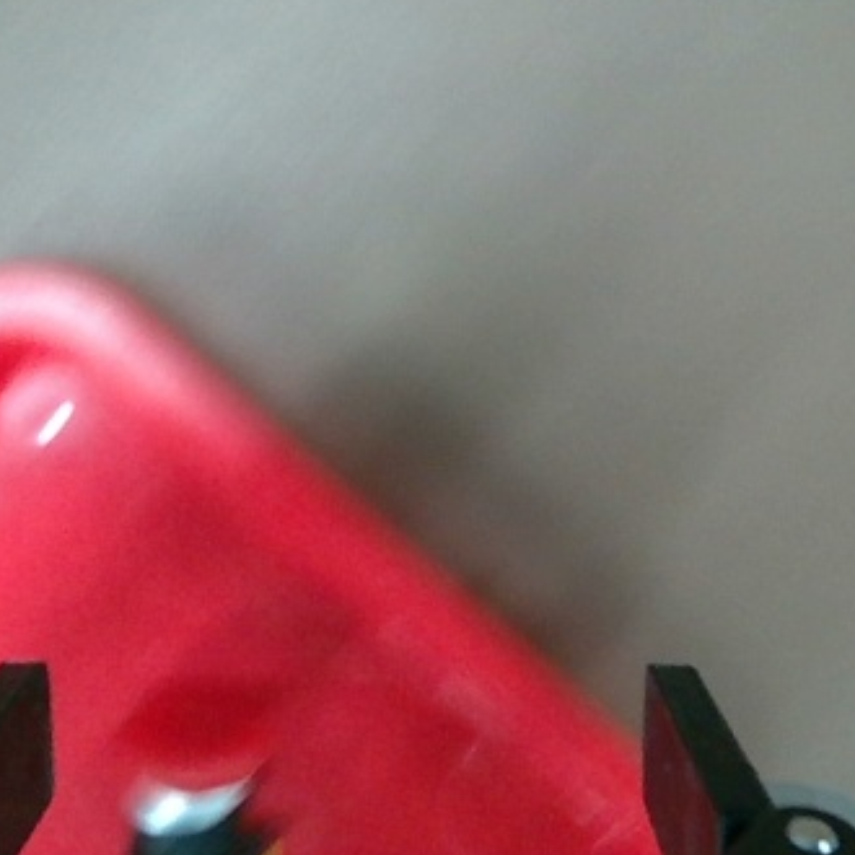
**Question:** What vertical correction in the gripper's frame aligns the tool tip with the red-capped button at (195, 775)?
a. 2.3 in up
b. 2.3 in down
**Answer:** b

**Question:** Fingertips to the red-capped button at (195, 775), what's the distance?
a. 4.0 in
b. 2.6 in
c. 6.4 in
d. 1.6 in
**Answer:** a

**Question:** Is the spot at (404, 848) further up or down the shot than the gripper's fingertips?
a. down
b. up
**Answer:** a

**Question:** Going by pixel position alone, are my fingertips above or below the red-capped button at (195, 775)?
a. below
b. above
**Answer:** b

